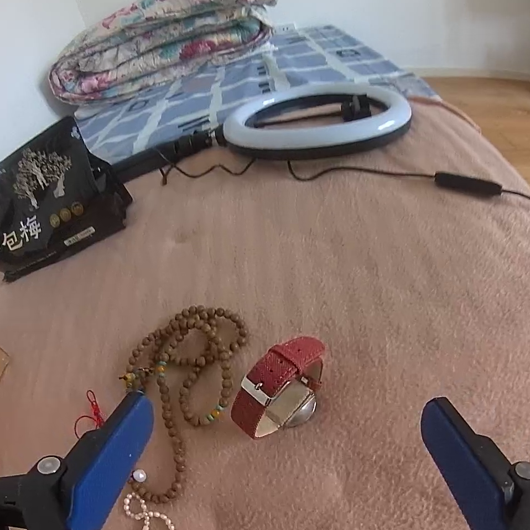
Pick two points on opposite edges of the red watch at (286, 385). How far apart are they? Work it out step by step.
True span ≈ 6.4 cm
Edge pixels: (246, 433), (322, 343)
Span in the image = sqrt((322 - 246)^2 + (433 - 343)^2) = 118 px
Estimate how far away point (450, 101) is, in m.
1.089
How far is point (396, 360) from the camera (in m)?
0.206
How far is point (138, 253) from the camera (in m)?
0.333
